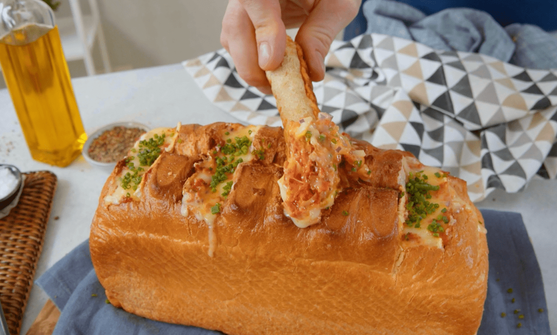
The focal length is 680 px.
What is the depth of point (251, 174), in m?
0.411
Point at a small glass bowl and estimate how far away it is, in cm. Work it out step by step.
Location: (97, 134)
Opposite edges: (87, 161), (132, 121)
Span in pixels = √((132 - 87)² + (161 - 121)²) = 60 px
Real span ≈ 5.2 cm
Depth = focal length · real span / span in pixels = 680 · 5.2 / 60 = 58.9 cm
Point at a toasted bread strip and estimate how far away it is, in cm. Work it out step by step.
Location: (293, 86)
Opposite edges: (287, 36), (296, 121)
Span in pixels = √((296 - 287)² + (121 - 36)²) = 85 px
Real span ≈ 5.2 cm
Depth = focal length · real span / span in pixels = 680 · 5.2 / 85 = 41.6 cm
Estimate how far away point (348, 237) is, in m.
0.393
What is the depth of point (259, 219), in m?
0.404
